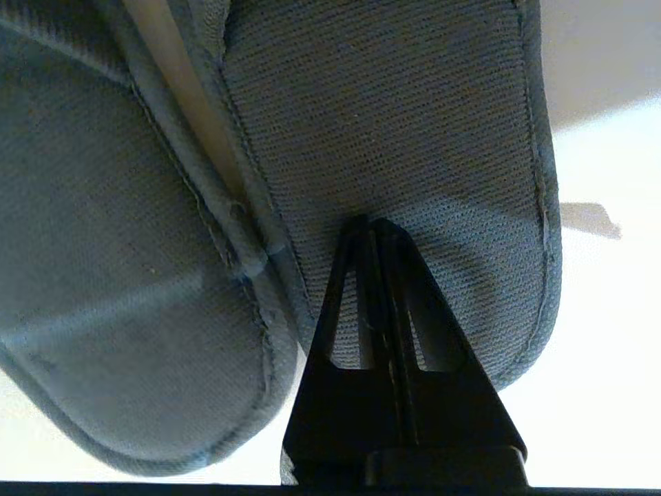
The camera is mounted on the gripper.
- Give the depth of the point at (6, 423) relative to the camera. Reply in plain English.
- The camera is 20.6 cm from the point at (6, 423).
- Quick one: depth of the point at (579, 187)? Reply in plain English.
- Somewhere near 18.8 cm.
- Quick one: depth of the point at (235, 372)? Reply in plain English.
- Roughly 18.4 cm from the viewpoint.
